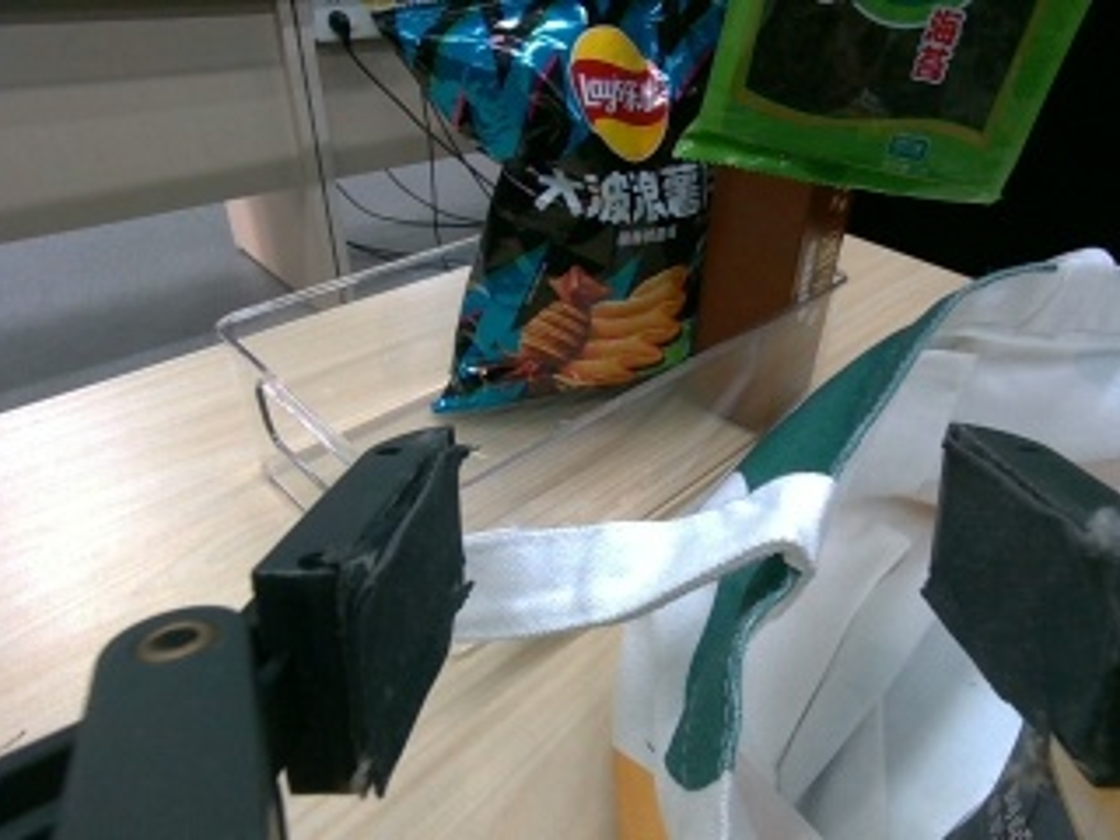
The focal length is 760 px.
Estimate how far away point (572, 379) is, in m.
0.379
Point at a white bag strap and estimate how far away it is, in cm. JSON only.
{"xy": [565, 579], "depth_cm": 16.7}
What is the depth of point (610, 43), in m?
0.323
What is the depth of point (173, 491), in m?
0.337
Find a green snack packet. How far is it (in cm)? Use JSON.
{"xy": [873, 96], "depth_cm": 27.7}
